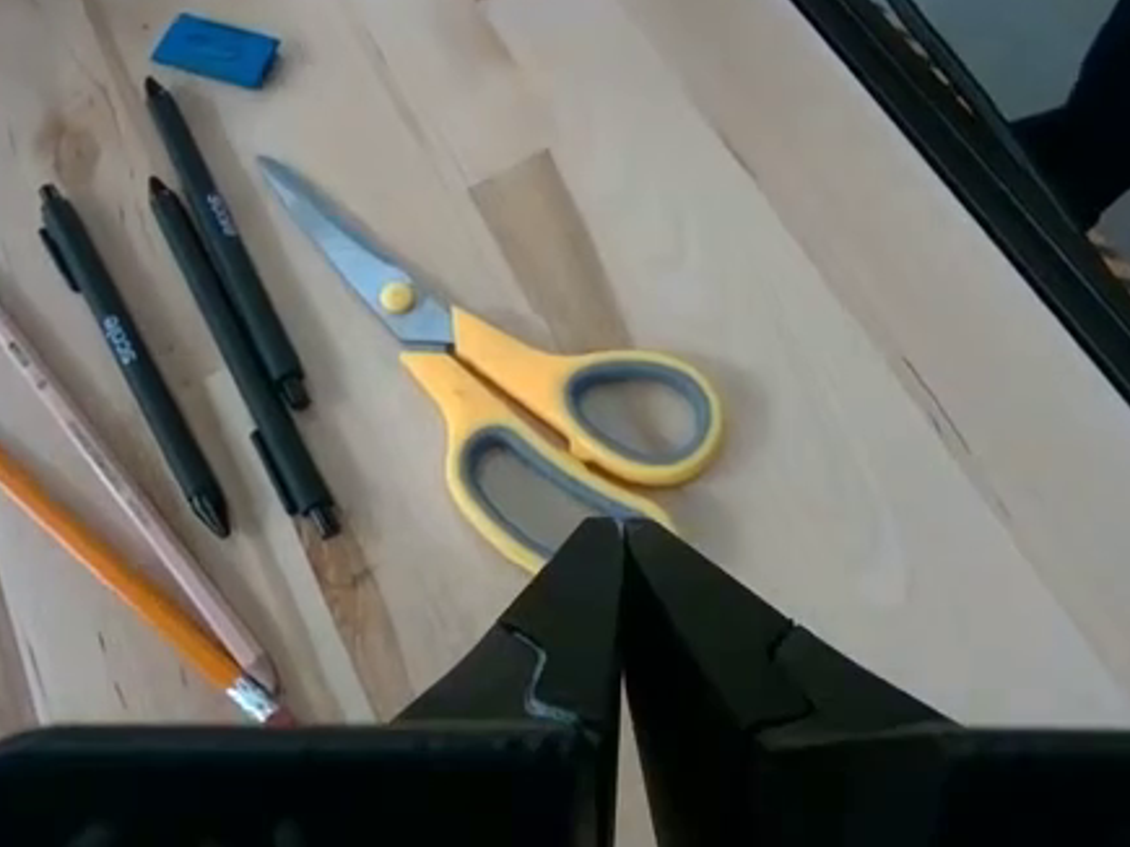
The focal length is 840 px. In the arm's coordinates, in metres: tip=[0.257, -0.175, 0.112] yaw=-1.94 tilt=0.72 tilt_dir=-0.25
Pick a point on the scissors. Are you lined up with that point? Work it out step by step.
Scissors: at (500, 396)
Going straight down, the gripper lands at: (648, 652)
Error right in the picture ≈ -0.042 m
Error up in the picture ≈ 0.074 m
Picture right, in the arm's axes = (cos(yaw), sin(yaw)) = (cos(-1.94), sin(-1.94)) = (-0.361, -0.933)
Picture up, in the arm's axes = (-sin(yaw), cos(yaw)) = (0.933, -0.361)
Move = error right * picture right + error up * picture up = -0.042 * (-0.361, -0.933) + 0.074 * (0.933, -0.361) = (0.084, 0.012) m
Target = tip + move = (0.257, -0.175) + (0.084, 0.012) = (0.341, -0.163) m
Distance to move = sqrt(0.084^2 + 0.012^2) = 0.085 m
Lined up (within 0.02 m)? 0.085 >= 0.02, so no
